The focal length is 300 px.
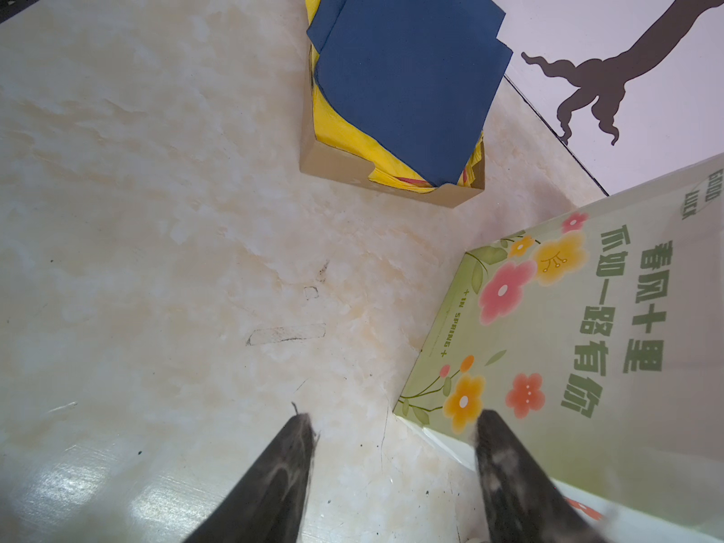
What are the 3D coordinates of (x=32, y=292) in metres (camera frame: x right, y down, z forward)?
(-0.218, 0.012, 0.227)

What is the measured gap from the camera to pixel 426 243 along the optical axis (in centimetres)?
36.9

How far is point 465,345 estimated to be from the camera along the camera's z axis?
11.05 inches

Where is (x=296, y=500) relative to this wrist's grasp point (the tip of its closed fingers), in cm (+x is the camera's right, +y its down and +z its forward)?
(-2.6, 1.1, -0.9)

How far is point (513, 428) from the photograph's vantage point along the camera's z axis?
0.611 ft

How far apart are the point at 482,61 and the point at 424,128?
0.120 metres

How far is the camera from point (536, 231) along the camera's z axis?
289 millimetres

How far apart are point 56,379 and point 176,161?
0.168m

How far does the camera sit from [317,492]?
278mm

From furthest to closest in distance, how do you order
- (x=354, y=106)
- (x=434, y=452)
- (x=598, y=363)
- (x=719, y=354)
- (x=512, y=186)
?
(x=512, y=186), (x=434, y=452), (x=354, y=106), (x=598, y=363), (x=719, y=354)

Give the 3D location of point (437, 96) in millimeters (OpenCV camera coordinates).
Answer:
(89, -190, 337)

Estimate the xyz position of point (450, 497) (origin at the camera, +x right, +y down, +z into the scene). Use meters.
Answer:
(0.097, 0.227, 0.329)

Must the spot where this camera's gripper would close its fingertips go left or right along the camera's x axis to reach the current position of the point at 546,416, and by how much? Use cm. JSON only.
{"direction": "right", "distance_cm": 10.1}

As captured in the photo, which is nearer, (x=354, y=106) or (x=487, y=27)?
(x=354, y=106)

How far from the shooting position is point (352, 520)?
286 mm

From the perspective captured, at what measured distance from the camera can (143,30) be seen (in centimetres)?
27.8

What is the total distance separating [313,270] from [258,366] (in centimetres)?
9.3

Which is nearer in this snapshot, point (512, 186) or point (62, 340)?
point (62, 340)

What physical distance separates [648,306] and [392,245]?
23.4cm

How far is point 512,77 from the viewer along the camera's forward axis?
1.741ft

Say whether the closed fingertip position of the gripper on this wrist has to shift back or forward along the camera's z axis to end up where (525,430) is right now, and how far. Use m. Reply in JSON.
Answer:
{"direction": "forward", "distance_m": 0.083}

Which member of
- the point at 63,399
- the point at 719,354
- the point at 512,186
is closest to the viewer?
the point at 719,354

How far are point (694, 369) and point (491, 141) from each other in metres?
0.406

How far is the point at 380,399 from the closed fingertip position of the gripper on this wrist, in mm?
231

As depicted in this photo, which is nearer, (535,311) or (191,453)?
(535,311)

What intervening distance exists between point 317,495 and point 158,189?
0.911 ft

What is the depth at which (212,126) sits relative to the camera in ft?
0.946
